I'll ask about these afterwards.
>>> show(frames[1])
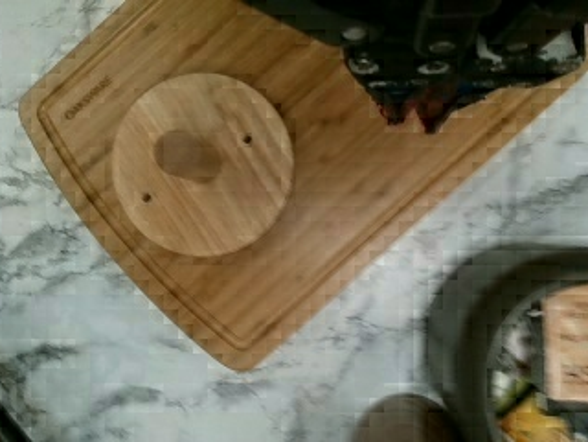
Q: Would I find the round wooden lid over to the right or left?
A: left
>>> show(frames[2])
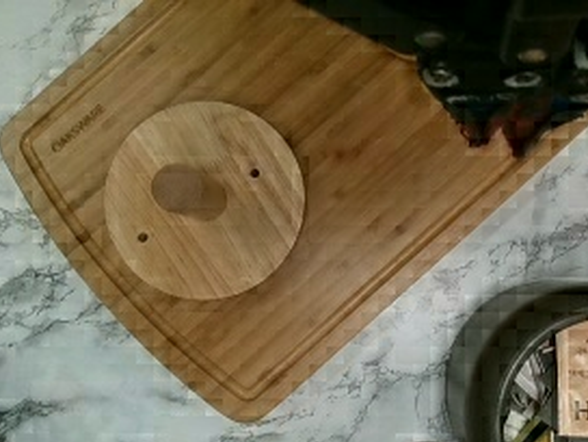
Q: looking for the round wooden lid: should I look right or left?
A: left
